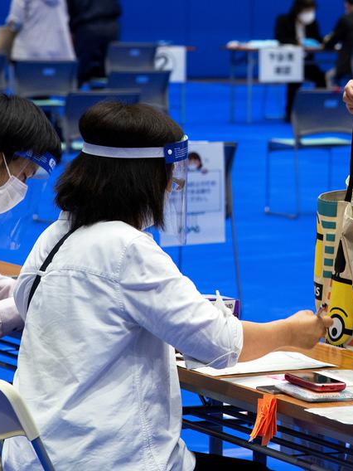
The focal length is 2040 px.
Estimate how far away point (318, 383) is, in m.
4.710
